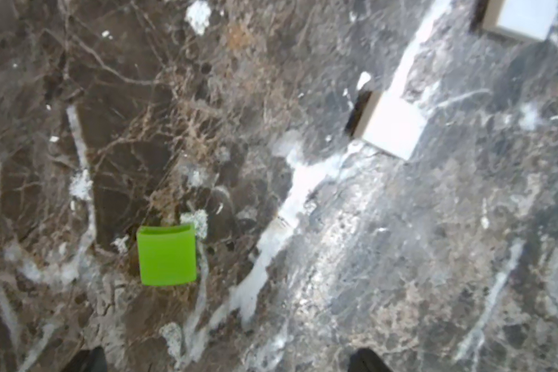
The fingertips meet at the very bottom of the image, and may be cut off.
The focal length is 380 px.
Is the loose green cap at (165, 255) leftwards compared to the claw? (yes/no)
Yes
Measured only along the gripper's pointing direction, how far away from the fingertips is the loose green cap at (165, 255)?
0.03 metres
